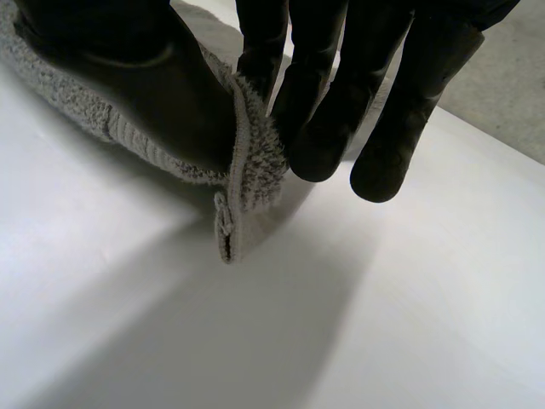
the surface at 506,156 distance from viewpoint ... 522 millimetres.
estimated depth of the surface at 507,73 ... 550 millimetres.
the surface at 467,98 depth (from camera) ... 592 millimetres.
